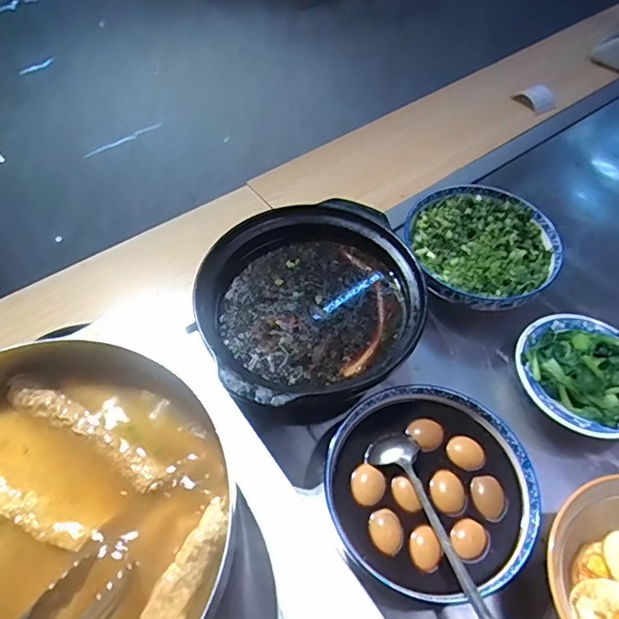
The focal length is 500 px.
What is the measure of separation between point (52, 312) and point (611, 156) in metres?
1.050

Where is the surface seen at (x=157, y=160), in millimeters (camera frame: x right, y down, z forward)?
(-604, -594, 1996)

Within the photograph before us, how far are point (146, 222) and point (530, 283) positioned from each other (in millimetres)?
1524

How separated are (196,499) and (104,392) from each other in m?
0.133

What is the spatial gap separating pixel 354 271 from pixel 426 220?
15.3 centimetres

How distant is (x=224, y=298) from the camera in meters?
0.659

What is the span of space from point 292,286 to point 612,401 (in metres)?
0.414

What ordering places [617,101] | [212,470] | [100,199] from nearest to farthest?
[212,470], [617,101], [100,199]

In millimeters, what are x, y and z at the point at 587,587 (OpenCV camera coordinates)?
(274, 274, 501)

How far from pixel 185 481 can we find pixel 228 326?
0.254 metres

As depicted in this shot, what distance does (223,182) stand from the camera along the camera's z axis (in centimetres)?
215.8

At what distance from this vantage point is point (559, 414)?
607mm

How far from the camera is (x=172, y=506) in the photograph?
1.333 feet

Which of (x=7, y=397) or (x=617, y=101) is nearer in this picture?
(x=7, y=397)

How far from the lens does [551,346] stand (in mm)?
650

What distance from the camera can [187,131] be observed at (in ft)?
6.859

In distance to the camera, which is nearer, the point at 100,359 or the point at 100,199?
the point at 100,359

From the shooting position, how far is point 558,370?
622 millimetres

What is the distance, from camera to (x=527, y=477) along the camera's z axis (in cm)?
53.6

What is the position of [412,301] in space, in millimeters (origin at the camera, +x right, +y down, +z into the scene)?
(130, -10, 638)

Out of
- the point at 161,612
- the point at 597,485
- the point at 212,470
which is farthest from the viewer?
the point at 597,485

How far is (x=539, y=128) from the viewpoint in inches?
39.68
